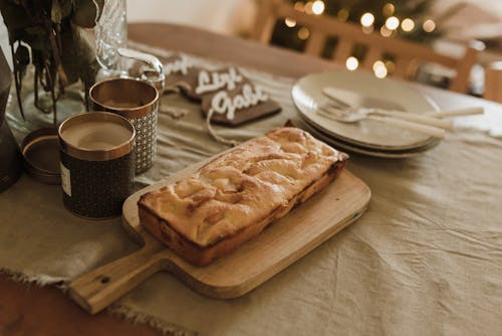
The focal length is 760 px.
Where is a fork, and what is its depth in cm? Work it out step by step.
Location: (405, 115)
Edge pixels: (328, 105), (481, 113)
Apparent size = sqrt((481 - 328)^2 + (113 - 105)^2) = 153 px
Physical size ≈ 20.2 cm
Depth = focal length * physical size / apparent size = 760 * 20.2 / 153 = 100.3 cm
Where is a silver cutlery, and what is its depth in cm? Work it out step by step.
Location: (385, 120)
Edge pixels: (316, 111), (445, 132)
Apparent size = sqrt((445 - 316)^2 + (132 - 111)^2) = 131 px
Physical size ≈ 16.8 cm
Depth = focal length * physical size / apparent size = 760 * 16.8 / 131 = 97.5 cm
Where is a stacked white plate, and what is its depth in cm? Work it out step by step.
Location: (363, 128)
Edge pixels: (292, 90), (439, 140)
Apparent size = sqrt((439 - 292)^2 + (140 - 90)^2) = 155 px
Physical size ≈ 20.7 cm
Depth = focal length * physical size / apparent size = 760 * 20.7 / 155 = 101.5 cm
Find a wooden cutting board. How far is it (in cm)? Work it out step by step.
Location: (232, 265)
Edge pixels: (69, 289), (364, 207)
Apparent size = sqrt((364 - 69)^2 + (289 - 207)^2) = 306 px
Physical size ≈ 30.7 cm
Depth = focal length * physical size / apparent size = 760 * 30.7 / 306 = 76.2 cm
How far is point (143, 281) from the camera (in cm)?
74.7
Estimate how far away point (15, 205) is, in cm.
80.3
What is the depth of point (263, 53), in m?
1.199
